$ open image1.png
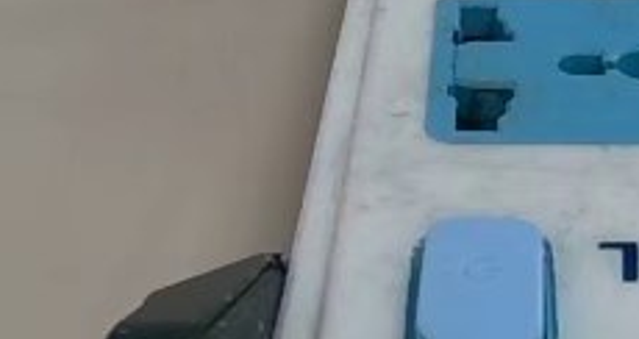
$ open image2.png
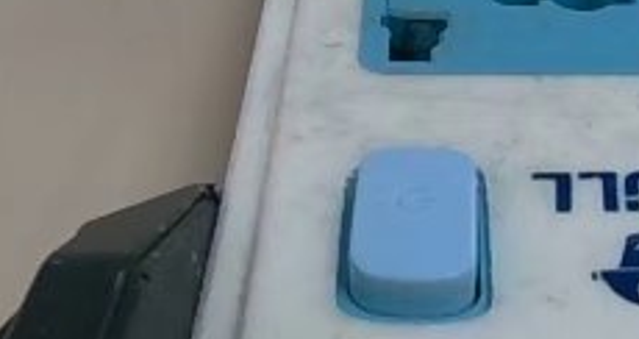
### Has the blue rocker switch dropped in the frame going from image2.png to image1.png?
yes

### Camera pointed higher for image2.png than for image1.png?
no

